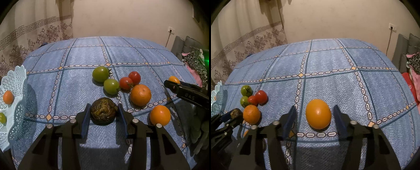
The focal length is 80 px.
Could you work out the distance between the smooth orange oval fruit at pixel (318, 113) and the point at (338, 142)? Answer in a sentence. The point at (338, 142) lies at a distance from the smooth orange oval fruit at pixel (318, 113) of about 5.3 centimetres.
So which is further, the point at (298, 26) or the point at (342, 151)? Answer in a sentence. Between the point at (298, 26) and the point at (342, 151), the greater distance from the camera belongs to the point at (298, 26).
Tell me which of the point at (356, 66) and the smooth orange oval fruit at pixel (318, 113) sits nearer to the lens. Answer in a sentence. Of the two, the point at (356, 66) and the smooth orange oval fruit at pixel (318, 113), the one nearest the camera is the smooth orange oval fruit at pixel (318, 113).
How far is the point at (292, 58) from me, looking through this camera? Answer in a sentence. The estimated depth of the point at (292, 58) from the camera is 24.9 centimetres.
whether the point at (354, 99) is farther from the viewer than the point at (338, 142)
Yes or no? yes
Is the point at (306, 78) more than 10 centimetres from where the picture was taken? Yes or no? yes
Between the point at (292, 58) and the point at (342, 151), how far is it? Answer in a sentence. distance from the point at (342, 151) to the point at (292, 58) is roughly 27.3 centimetres
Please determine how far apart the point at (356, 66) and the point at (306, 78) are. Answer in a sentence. The direct distance between the point at (356, 66) and the point at (306, 78) works out to 12.7 centimetres.
